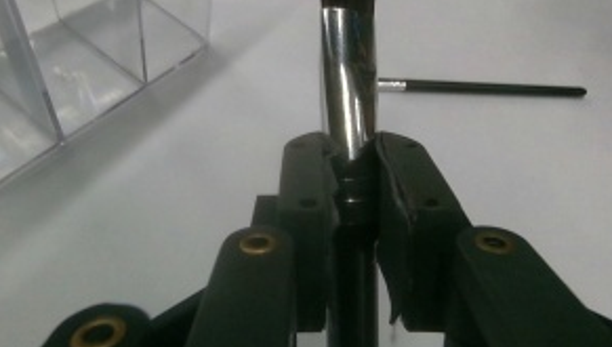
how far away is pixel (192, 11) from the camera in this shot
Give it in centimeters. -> Maybe 18.7 cm.
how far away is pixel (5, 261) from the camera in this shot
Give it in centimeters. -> Maybe 14.8 cm.
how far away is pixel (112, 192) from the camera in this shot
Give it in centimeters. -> Maybe 16.8 cm.
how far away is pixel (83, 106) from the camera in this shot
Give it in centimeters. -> Maybe 16.9 cm.
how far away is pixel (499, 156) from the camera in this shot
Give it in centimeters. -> Maybe 22.0 cm.
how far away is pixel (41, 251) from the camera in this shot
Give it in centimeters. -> Maybe 15.2 cm.
